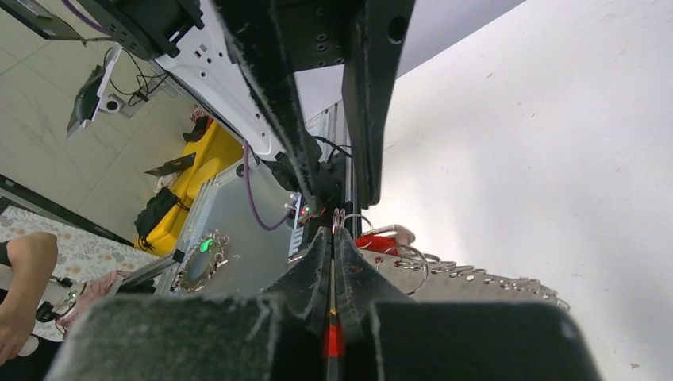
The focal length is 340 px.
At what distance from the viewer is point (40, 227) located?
2.12 meters

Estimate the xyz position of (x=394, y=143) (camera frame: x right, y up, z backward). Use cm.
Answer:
(10.0, 8.8, -60.0)

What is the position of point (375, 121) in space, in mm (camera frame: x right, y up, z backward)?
(16, 30, -141)

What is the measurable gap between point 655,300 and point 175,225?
2515mm

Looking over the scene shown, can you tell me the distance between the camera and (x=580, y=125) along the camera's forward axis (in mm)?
397

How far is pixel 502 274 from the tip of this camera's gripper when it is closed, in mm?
272

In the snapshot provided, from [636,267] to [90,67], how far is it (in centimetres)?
334.4

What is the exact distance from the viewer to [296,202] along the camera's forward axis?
2.185 ft

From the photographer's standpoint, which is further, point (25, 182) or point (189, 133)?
point (189, 133)

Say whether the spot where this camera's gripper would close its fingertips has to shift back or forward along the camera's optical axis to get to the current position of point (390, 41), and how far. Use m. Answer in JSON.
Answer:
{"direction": "back", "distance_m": 0.024}

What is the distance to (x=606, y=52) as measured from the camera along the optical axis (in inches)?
17.15

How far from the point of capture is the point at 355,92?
140mm

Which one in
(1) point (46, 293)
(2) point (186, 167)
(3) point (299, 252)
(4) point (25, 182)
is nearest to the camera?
(3) point (299, 252)

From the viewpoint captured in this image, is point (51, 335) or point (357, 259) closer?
point (357, 259)

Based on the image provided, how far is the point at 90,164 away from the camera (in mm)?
2471

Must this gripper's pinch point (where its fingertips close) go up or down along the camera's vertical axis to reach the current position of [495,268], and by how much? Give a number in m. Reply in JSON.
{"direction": "down", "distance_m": 0.061}

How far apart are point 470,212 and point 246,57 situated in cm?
36.6

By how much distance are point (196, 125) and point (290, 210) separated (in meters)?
3.12

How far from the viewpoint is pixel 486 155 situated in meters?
0.46

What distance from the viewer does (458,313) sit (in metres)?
0.03

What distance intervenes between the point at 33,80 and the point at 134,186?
0.93 metres

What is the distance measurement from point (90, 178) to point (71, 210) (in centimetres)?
26.8

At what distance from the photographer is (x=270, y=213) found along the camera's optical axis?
0.71m

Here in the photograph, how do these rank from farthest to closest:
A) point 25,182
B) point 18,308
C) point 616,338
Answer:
point 25,182, point 18,308, point 616,338

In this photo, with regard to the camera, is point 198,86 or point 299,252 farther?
point 299,252

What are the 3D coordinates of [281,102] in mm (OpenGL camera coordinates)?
(-21, 35, -131)

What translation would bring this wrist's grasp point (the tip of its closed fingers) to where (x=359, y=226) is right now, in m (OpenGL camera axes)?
(0.035, -0.033, -0.376)
